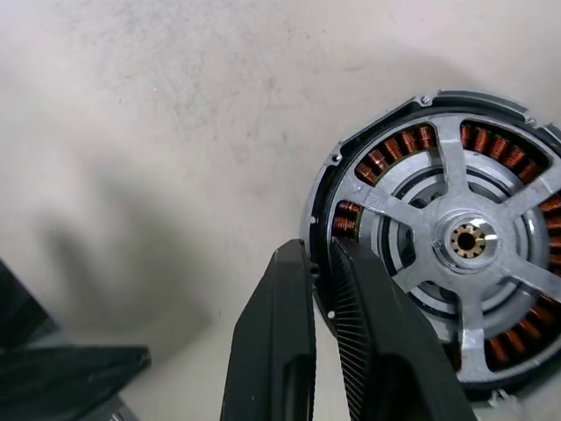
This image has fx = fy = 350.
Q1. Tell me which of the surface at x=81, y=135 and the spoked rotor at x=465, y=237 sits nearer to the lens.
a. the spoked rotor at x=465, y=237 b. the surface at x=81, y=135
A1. a

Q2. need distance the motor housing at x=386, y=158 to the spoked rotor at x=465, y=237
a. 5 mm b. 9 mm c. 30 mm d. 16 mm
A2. c

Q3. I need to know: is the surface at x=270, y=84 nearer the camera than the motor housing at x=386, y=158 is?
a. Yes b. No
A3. b

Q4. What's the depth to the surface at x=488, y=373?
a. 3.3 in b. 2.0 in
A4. a

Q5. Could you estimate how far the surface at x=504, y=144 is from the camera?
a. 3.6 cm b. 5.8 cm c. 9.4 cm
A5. c

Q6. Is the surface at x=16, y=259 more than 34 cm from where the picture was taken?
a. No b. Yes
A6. a

